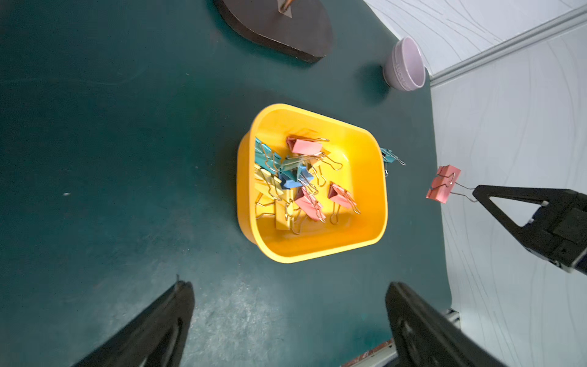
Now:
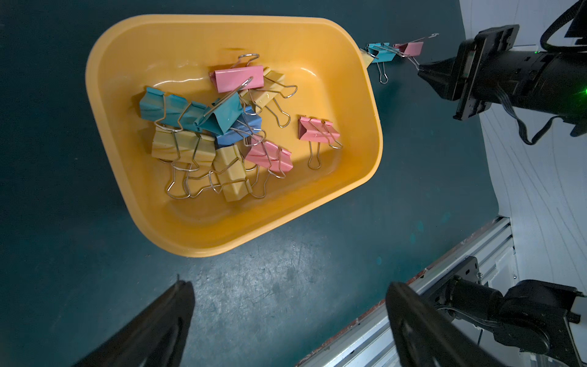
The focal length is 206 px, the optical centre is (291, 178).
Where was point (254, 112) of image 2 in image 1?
[308, 171]
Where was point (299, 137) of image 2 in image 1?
[329, 197]
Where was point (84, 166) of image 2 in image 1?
[199, 173]
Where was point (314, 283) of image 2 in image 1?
[316, 319]
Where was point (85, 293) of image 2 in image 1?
[167, 269]
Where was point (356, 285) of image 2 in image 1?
[345, 332]
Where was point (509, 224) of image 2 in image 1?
[458, 318]
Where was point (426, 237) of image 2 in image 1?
hidden
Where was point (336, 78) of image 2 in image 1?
[361, 165]
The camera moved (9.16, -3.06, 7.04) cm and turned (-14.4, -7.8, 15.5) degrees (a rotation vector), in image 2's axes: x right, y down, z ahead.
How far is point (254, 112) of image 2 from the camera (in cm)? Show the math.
Match in image 1: (308, 171)
Lens distortion: small
Without the rotation = (308, 171) rotated by (14.4, 7.8, -15.5) degrees = (328, 109)
Shift in x = 328 − 254 = 74 px
Pixels from centre = 328 − 291 = 37 px
Depth = (focal length × move right − pixels from centre × move ahead) ÷ shift = (206 × 9.16 − 37 × 7.04) ÷ 74 = (1886.96 − 260.48) ÷ 74 = 1626.48 ÷ 74 = 22.0 cm
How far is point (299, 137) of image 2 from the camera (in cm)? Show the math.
Match in image 1: (329, 197)
Lens distortion: small
Without the rotation = (329, 197) rotated by (14.4, 7.8, -15.5) degrees = (356, 130)
Shift in x = 356 − 299 = 57 px
Pixels from centre = 356 − 291 = 65 px
Depth = (focal length × move right − pixels from centre × move ahead) ÷ shift = (206 × 9.16 − 65 × 7.04) ÷ 57 = (1886.96 − 457.6) ÷ 57 = 1429.36 ÷ 57 = 25.1 cm
